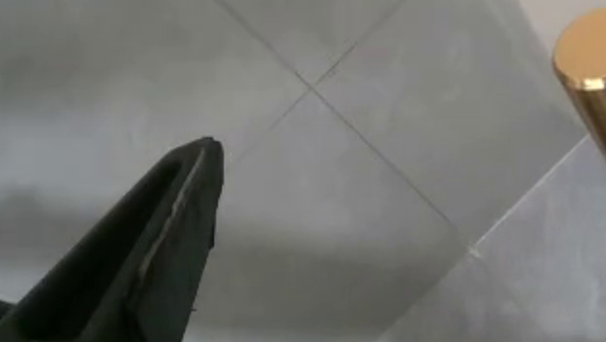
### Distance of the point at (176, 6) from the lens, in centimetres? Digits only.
58.3

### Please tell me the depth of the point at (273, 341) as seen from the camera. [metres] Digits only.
0.855

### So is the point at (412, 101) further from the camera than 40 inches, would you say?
no

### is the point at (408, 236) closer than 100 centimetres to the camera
yes

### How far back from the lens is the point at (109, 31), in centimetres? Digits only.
57.9

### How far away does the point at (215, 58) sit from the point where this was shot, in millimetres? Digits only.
620

